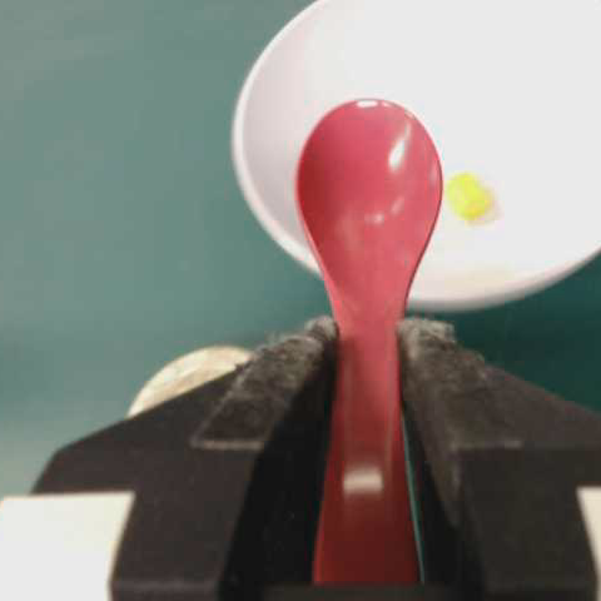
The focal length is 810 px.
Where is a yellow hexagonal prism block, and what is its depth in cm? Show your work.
Location: (468, 195)
Endpoints: (450, 179), (483, 213)
Size in the image = √((483 − 450)² + (213 − 179)²) = 47 px
Real size ≈ 2.0 cm
Distance from the camera = focal length × real size ÷ size in the image = 810 × 2.0 ÷ 47 = 34.5 cm
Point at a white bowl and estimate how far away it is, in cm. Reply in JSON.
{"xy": [572, 77], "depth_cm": 33.4}
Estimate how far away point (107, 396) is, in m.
0.33
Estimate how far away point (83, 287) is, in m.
0.35
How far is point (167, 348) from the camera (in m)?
0.34
